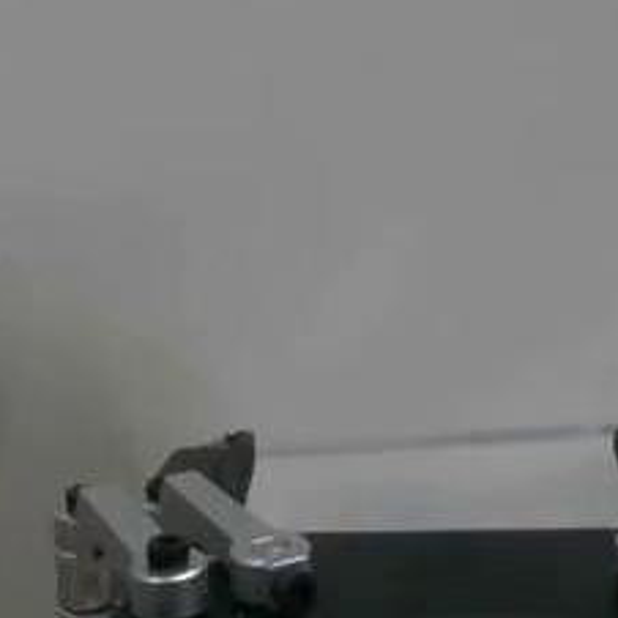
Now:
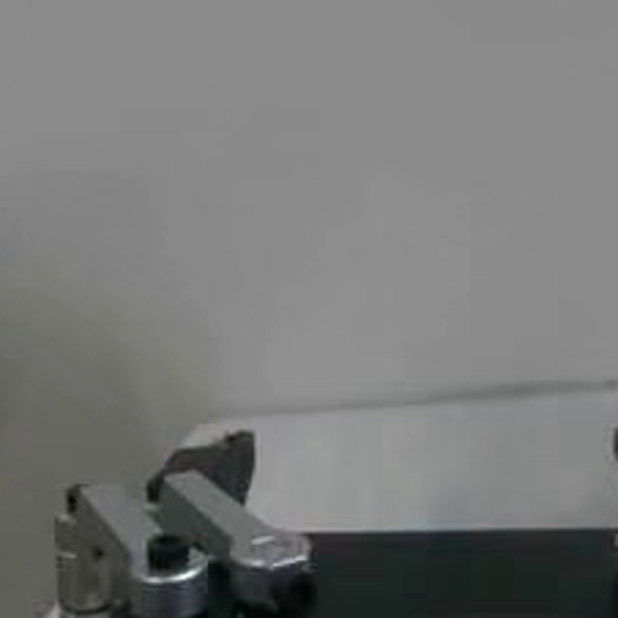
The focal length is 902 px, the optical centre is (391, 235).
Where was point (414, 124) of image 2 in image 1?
[414, 163]
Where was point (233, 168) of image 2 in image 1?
[232, 204]
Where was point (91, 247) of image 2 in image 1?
[87, 282]
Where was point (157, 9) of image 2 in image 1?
[159, 45]
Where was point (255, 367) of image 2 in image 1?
[251, 406]
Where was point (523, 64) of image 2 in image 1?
[524, 105]
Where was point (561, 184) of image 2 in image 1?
[562, 225]
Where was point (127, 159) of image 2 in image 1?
[125, 194]
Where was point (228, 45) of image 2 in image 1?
[229, 81]
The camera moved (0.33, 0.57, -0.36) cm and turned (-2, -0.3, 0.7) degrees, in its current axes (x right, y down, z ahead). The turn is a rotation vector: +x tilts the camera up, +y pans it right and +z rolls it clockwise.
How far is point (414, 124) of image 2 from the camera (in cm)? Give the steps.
In image 1: (414, 163)
Lens distortion: small
With the camera's turn undone = (414, 163) rotated by (2, 0.3, -0.7) degrees = (418, 131)
Disparity in y = 131 − 124 = 7 px, too small to triangulate
Estimated depth ≈ 70.4 cm
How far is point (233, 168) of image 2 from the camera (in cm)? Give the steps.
In image 1: (232, 204)
Lens distortion: small
With the camera's turn undone = (232, 204) rotated by (2, 0.3, -0.7) degrees = (236, 174)
Disparity in y = 174 − 168 = 6 px, too small to triangulate
Estimated depth ≈ 73.0 cm
